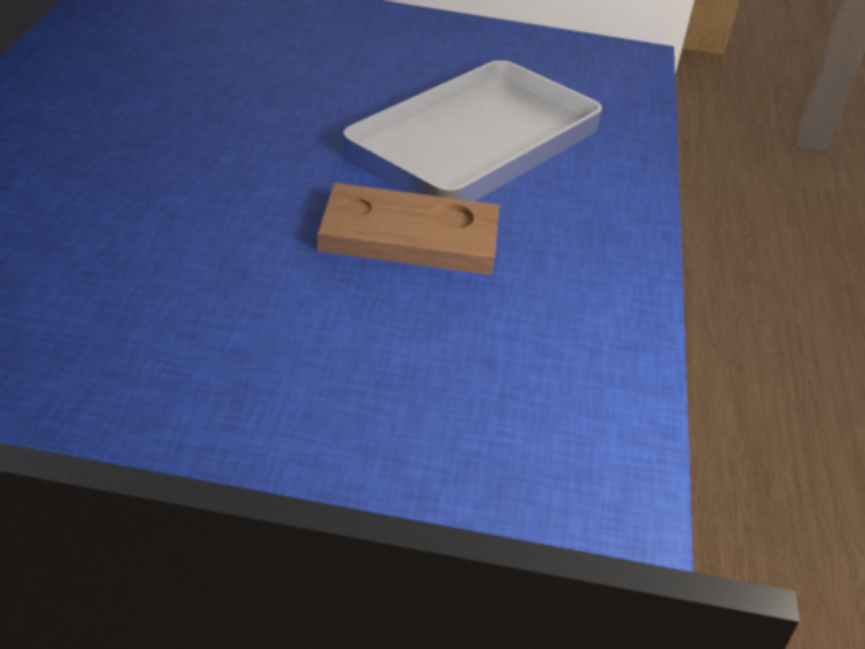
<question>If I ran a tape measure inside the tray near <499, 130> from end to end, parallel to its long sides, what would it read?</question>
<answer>286 mm.</answer>
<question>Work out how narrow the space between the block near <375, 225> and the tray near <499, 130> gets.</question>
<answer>5 mm.</answer>
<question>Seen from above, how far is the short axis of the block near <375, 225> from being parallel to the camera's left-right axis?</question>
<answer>89°.</answer>
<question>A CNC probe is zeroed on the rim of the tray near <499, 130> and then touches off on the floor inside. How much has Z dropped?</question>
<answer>23 mm.</answer>
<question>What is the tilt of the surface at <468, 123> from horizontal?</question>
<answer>0°.</answer>
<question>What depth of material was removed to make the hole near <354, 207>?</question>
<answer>5 mm.</answer>
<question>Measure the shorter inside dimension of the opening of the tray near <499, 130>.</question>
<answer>155 mm.</answer>
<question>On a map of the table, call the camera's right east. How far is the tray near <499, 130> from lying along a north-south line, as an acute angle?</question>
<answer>36°.</answer>
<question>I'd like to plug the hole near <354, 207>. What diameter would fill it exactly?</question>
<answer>35 mm.</answer>
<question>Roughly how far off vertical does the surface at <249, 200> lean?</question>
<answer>90°.</answer>
